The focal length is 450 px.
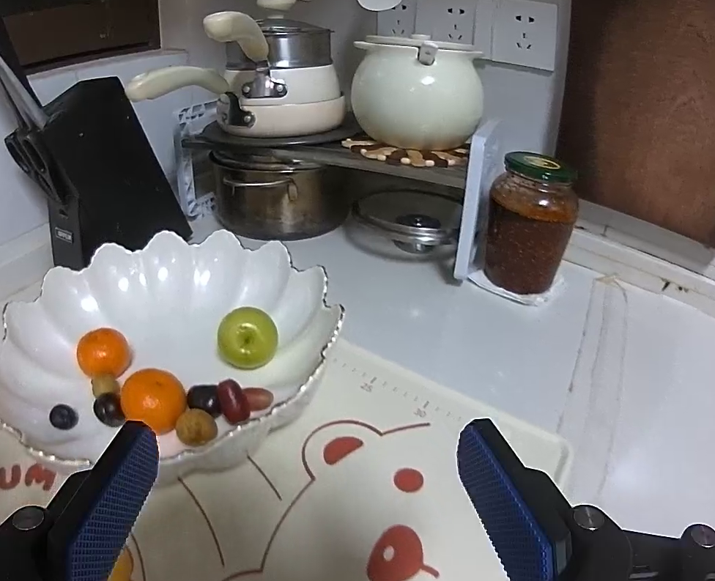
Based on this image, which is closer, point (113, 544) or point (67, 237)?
point (113, 544)

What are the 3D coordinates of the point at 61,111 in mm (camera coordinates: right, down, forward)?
(-287, -182, 352)

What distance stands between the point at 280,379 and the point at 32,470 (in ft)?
0.686

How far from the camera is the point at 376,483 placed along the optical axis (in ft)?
0.930

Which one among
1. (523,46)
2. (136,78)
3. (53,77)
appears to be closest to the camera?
(136,78)

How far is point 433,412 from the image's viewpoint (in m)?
0.342

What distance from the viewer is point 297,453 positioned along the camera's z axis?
30.1cm

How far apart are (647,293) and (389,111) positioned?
41.3cm

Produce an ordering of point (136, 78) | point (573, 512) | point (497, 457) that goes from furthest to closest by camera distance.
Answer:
point (136, 78) → point (497, 457) → point (573, 512)

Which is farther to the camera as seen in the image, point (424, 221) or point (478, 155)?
point (424, 221)

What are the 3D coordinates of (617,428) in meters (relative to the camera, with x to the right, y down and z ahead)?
(0.226, 0.114, 0.328)

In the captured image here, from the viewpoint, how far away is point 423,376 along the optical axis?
37.8 cm

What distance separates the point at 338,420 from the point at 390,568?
0.125m

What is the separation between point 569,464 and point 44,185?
1.842 feet

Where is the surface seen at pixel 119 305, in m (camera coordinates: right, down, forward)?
(-0.228, 0.014, 0.393)

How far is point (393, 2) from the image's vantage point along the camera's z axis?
17.90 inches

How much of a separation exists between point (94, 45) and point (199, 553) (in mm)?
647

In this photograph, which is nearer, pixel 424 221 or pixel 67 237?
pixel 67 237

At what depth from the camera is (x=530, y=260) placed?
469 millimetres

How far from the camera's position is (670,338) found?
441 millimetres

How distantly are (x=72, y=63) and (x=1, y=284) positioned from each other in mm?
323

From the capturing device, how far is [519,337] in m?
0.433

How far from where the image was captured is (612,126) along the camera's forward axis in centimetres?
46.2
